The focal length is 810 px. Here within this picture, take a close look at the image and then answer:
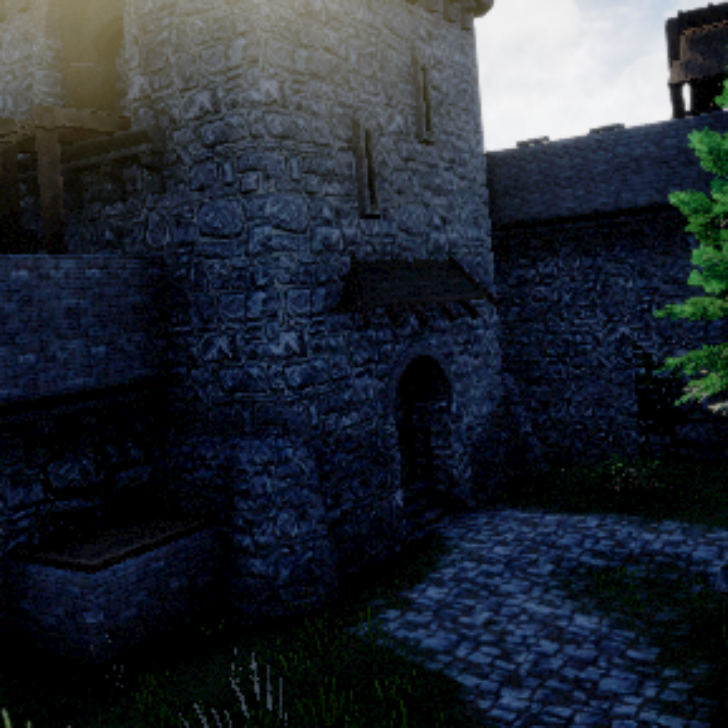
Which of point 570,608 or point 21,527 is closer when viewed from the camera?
point 570,608

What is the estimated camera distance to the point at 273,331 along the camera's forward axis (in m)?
15.8

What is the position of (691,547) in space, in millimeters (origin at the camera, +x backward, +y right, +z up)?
(-15965, 6507, -3582)

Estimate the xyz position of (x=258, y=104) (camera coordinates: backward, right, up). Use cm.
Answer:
(-1544, -203, 509)

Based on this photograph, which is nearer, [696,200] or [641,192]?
[696,200]

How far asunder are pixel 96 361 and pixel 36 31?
8728 mm

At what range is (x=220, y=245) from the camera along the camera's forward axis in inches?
641

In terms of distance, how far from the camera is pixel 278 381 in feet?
52.2

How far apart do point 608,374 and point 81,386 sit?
17115mm

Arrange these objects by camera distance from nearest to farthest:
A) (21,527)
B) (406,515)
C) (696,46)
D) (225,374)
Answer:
(21,527), (225,374), (406,515), (696,46)

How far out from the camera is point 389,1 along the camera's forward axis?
19002mm

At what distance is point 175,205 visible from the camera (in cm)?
1690

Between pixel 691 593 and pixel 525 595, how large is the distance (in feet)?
9.57

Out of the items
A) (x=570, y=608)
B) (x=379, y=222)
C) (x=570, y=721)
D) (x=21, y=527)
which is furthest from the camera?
(x=379, y=222)

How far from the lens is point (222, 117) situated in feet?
52.1

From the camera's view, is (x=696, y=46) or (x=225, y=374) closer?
(x=225, y=374)

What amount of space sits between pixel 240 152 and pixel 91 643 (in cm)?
906

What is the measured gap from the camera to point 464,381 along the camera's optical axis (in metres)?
21.7

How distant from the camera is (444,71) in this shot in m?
21.2

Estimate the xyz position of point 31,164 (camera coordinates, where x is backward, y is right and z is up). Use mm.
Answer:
(-18800, -7643, 4668)

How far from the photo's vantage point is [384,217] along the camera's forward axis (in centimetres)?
1865

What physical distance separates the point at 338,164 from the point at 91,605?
31.8 ft

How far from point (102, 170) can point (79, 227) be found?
179 cm
